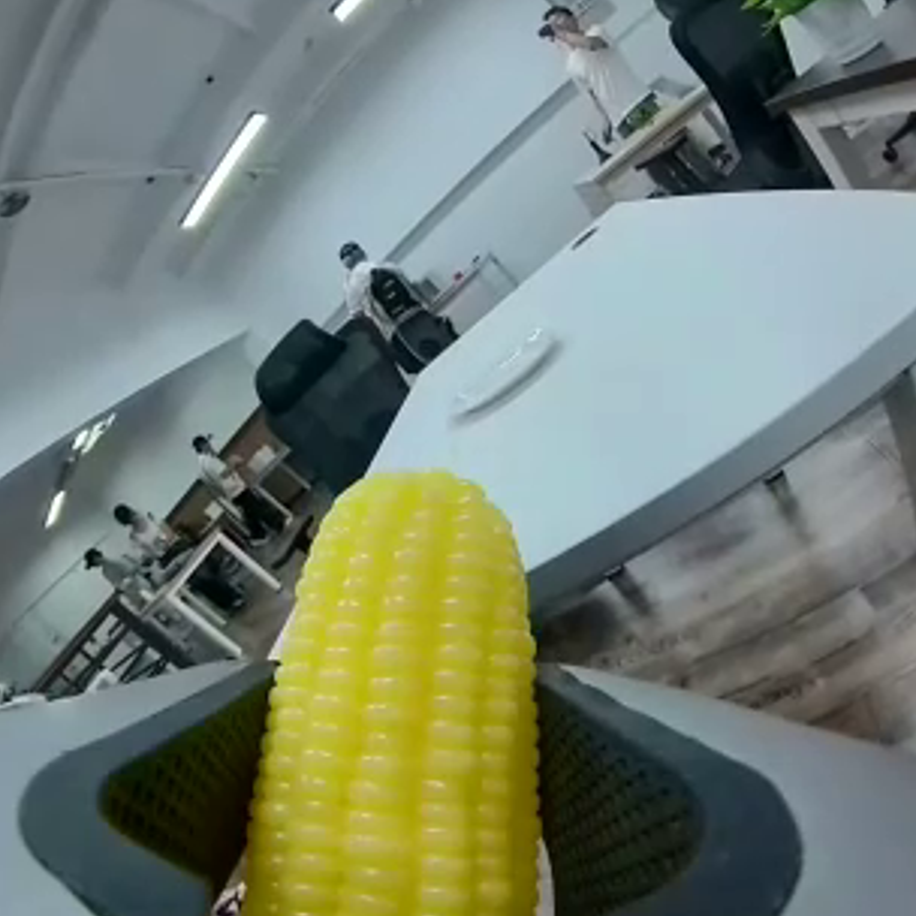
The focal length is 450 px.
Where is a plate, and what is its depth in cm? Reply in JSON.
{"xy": [534, 345], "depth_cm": 45.8}
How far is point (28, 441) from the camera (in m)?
3.019
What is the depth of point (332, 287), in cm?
495.9
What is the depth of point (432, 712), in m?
0.072
